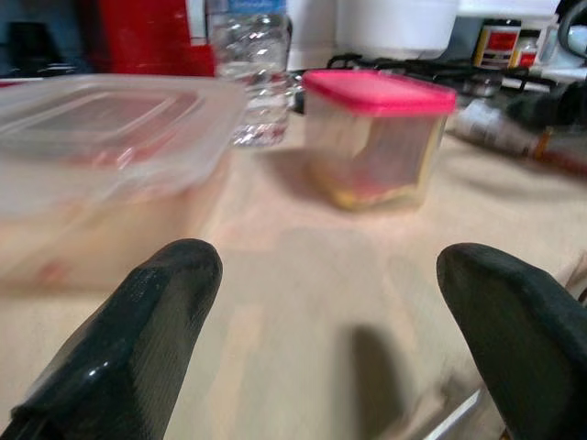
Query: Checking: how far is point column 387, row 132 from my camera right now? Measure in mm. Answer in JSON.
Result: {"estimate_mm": 188}
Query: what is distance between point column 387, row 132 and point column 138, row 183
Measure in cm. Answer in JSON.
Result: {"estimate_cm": 12.4}
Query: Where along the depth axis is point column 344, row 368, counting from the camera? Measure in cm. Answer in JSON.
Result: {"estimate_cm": 12.2}
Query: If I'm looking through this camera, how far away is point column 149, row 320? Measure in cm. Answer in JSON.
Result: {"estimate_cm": 6.2}
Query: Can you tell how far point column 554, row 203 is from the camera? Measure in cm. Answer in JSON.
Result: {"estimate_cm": 23.4}
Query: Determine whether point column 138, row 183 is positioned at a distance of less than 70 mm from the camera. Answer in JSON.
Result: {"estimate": false}
